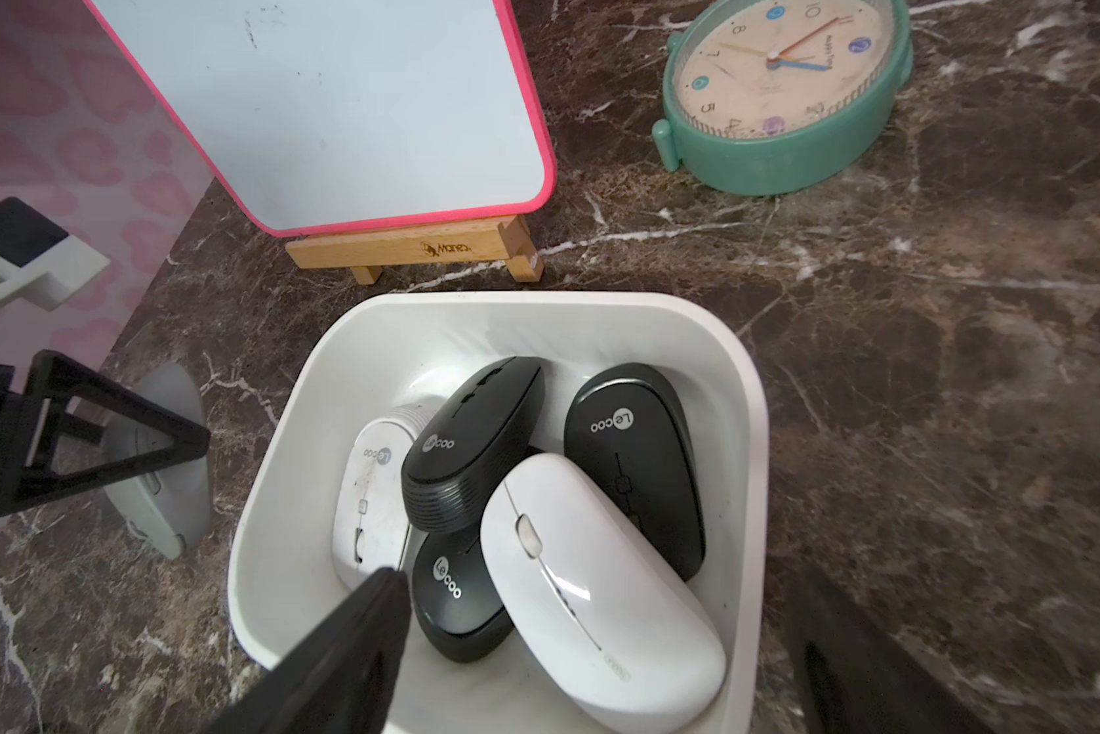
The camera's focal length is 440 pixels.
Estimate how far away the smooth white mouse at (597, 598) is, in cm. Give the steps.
Actual size ≈ 5.8 cm
Edges: (534, 655), (654, 549)
Size in the image = √((654 - 534)² + (655 - 549)²) = 160 px
Distance = focal length × actual size / size in the image = 440 × 5.8 / 160 = 15.9 cm
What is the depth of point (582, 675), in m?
0.16
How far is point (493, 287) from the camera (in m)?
0.31
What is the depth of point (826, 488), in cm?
19.0
